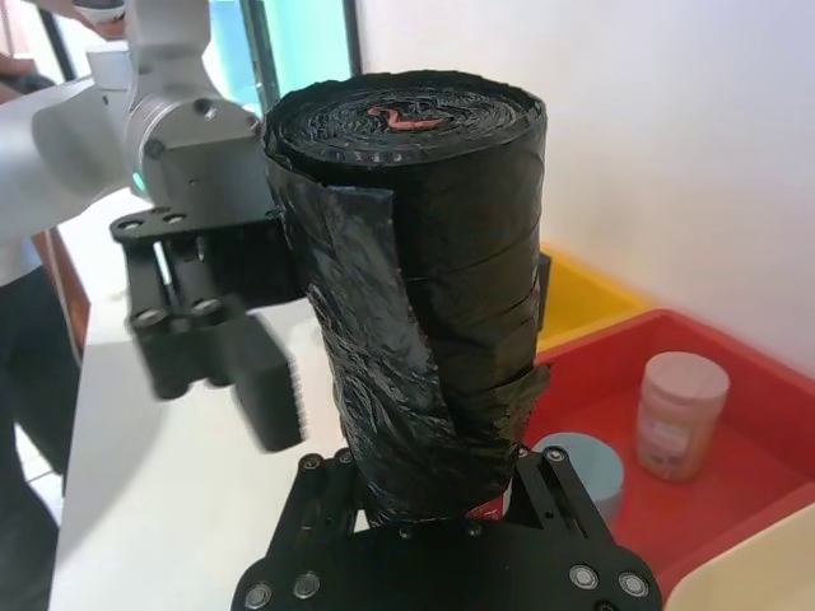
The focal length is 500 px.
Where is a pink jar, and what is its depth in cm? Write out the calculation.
Position in the image: (685, 387)
Edges: (658, 475), (694, 354)
Apparent span = sqrt((694 - 658)**2 + (475 - 354)**2) = 126 px
Physical span ~ 8.8 cm
Depth = focal length * physical span / apparent span = 500 * 8.8 / 126 = 34.9 cm
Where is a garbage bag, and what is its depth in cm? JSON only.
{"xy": [405, 177], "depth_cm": 7.0}
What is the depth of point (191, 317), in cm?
10.1
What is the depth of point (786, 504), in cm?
25.1
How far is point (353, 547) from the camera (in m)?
0.104
